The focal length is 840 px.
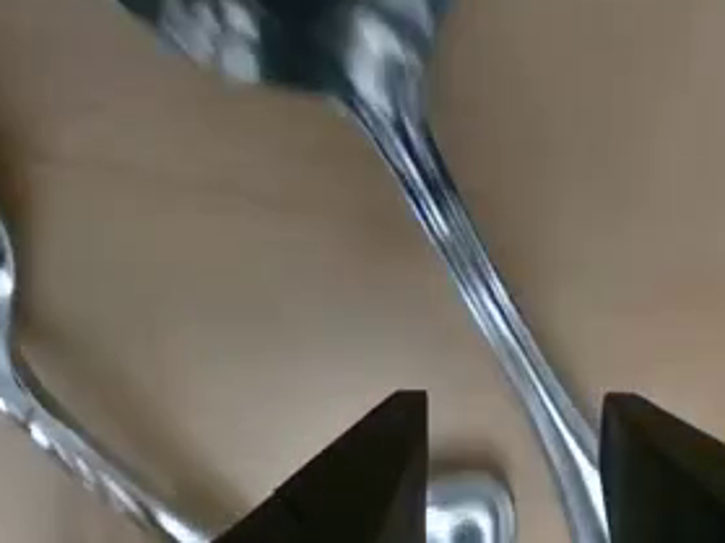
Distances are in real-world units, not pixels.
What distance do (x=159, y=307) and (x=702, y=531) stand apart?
0.078 metres

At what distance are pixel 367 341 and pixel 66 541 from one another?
0.221 feet

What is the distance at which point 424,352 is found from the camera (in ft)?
0.414

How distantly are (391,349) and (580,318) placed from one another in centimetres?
2.9

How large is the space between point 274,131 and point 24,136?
3.0cm

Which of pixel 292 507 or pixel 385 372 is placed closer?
pixel 292 507

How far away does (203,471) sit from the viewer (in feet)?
0.456

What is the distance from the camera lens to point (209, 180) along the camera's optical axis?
11.0 centimetres

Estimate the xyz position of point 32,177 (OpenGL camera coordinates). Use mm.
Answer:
(-42, 12, -109)

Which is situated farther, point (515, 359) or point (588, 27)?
point (515, 359)

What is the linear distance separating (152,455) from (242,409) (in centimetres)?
1.8

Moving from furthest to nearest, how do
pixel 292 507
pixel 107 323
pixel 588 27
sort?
1. pixel 107 323
2. pixel 588 27
3. pixel 292 507

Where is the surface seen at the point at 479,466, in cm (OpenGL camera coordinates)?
(2.0, -3.3, -14.1)

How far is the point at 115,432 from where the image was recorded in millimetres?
134

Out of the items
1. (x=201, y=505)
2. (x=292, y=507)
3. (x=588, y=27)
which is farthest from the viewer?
(x=201, y=505)

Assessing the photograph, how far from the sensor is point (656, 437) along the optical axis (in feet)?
0.281

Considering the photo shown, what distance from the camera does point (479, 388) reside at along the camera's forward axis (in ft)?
0.429

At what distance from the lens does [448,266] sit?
0.118 m

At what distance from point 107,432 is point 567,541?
84 millimetres

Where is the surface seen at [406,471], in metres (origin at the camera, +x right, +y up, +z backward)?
(0.004, -0.019, -0.081)

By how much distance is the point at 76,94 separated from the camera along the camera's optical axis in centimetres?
10.3

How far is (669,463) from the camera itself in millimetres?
78
